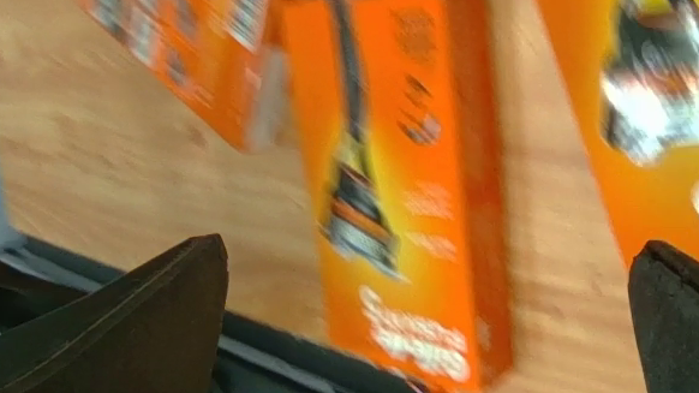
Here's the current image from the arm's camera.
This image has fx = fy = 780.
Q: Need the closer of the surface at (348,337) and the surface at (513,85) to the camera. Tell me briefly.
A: That's the surface at (513,85).
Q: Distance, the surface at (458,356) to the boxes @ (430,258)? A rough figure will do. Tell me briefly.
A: Roughly 5 centimetres.
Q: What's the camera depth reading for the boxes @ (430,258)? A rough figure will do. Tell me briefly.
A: Maybe 33 centimetres.
